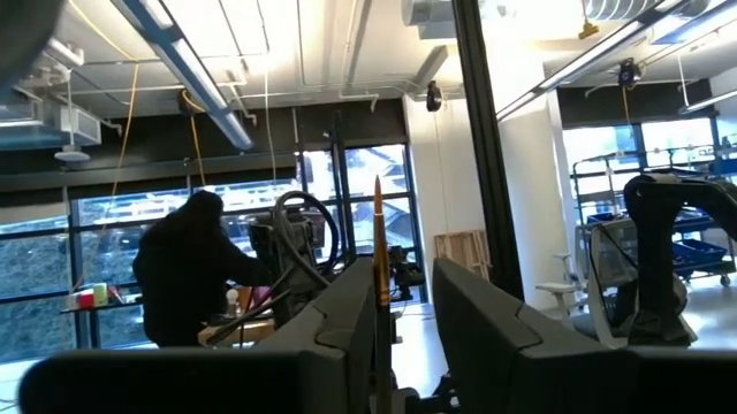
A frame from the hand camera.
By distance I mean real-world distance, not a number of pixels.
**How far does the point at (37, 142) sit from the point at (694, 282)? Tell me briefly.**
Around 7.42 metres, point to point.

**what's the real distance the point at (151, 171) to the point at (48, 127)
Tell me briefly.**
~1.02 metres

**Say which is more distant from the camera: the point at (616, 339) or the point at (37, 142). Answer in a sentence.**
The point at (37, 142) is more distant.

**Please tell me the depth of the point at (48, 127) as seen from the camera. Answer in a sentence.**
I'd say 3.80 metres.

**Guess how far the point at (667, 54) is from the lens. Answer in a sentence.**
I'd estimate 4.31 metres.

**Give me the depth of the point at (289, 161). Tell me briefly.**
Maybe 4.64 metres.

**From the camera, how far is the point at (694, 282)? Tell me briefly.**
About 4.12 metres.

